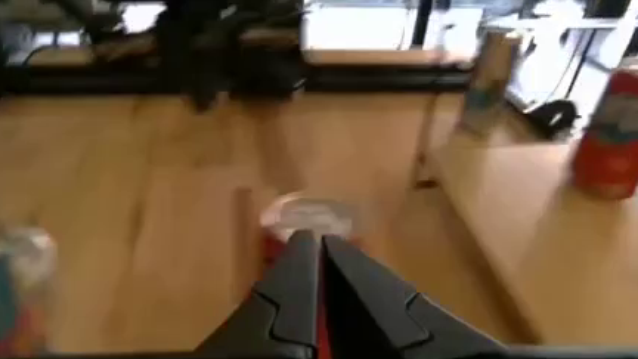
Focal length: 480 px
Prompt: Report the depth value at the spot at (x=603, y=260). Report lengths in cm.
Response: 41.7

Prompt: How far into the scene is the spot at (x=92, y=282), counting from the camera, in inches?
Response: 15.5

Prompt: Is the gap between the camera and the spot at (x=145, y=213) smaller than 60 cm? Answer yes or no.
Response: Yes.

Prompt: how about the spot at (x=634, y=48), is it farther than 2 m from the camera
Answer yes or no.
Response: Yes.

